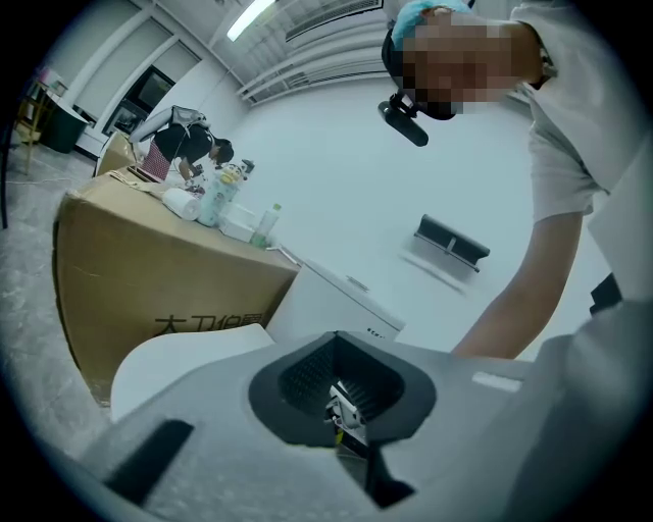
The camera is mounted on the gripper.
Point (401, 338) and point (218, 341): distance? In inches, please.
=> roughly 25.0 inches
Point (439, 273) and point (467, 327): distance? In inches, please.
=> roughly 9.9 inches
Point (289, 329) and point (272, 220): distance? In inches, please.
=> roughly 16.6 inches
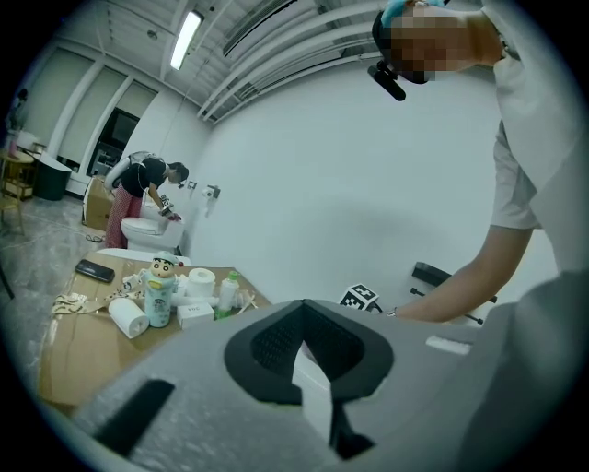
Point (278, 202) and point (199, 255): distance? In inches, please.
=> roughly 44.5 inches
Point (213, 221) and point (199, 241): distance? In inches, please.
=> roughly 13.4 inches
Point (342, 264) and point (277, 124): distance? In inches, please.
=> roughly 48.8 inches
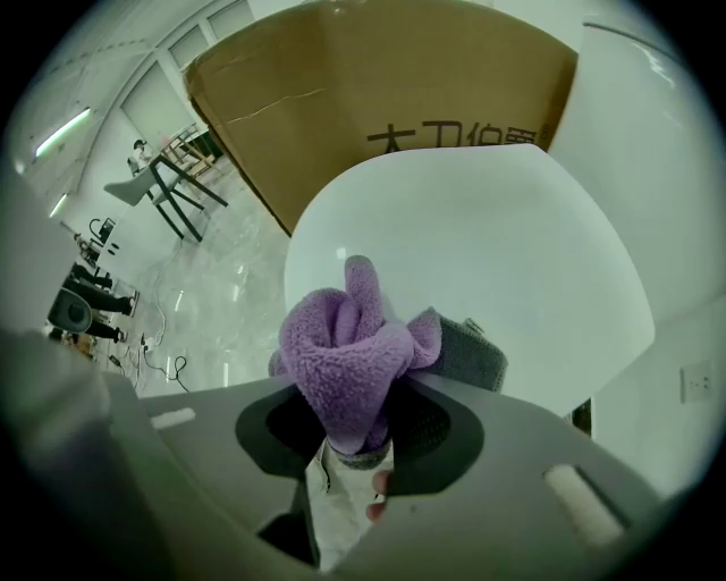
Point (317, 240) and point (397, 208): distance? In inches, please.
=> roughly 4.0 inches
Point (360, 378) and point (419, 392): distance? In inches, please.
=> roughly 1.1 inches
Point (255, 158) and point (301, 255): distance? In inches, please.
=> roughly 8.7 inches
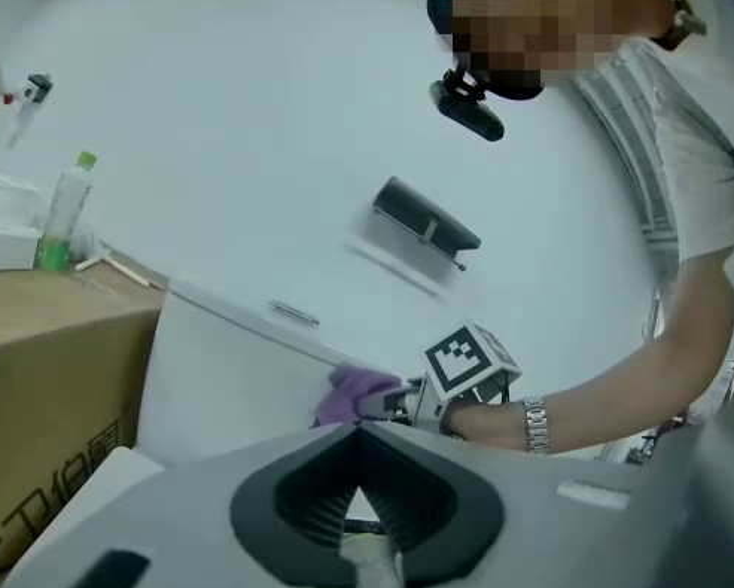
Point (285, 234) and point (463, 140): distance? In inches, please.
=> roughly 26.1 inches
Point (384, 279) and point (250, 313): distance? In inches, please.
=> roughly 15.3 inches
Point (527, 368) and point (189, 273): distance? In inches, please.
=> roughly 47.3 inches
